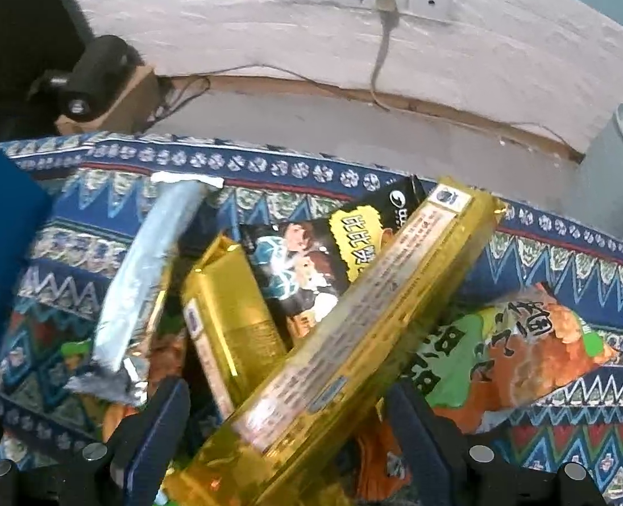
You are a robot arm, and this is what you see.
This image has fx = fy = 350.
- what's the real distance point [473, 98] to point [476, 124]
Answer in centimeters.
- 7.5 centimeters
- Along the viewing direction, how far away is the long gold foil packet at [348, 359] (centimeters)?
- 11.9 centimeters
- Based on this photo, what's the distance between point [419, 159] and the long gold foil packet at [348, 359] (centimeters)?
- 67.1 centimeters
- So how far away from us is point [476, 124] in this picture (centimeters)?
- 73.3 centimeters
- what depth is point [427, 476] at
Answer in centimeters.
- 7.0 centimeters
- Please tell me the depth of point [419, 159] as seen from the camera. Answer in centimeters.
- 70.8 centimeters
